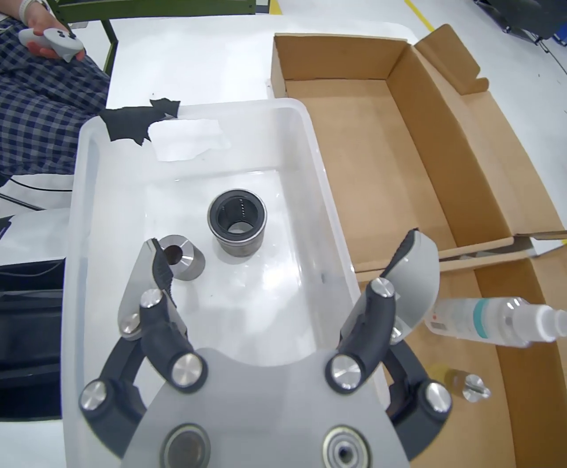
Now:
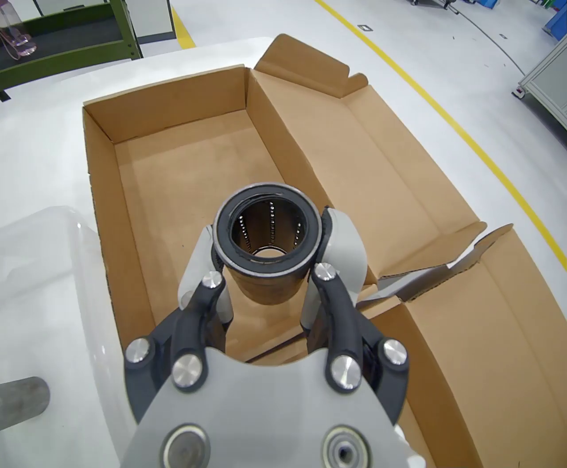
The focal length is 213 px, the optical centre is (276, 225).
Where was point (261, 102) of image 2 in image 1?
[414, 76]
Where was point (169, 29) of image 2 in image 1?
[266, 1]
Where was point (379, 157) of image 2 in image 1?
[492, 154]
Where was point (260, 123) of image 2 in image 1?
[403, 94]
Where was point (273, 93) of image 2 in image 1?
[429, 71]
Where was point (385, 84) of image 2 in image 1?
hidden
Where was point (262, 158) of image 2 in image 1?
[397, 125]
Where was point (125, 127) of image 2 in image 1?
[291, 67]
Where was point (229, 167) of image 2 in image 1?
[370, 125]
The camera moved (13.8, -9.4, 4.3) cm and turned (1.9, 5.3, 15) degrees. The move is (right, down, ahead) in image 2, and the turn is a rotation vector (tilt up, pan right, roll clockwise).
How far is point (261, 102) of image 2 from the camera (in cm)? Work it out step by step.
In image 1: (414, 76)
Lens distortion: too large to triangulate
Estimated depth ≈ 28.2 cm
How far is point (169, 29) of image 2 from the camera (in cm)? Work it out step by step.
In image 1: (266, 1)
Lens distortion: too large to triangulate
Estimated depth ≈ 139.5 cm
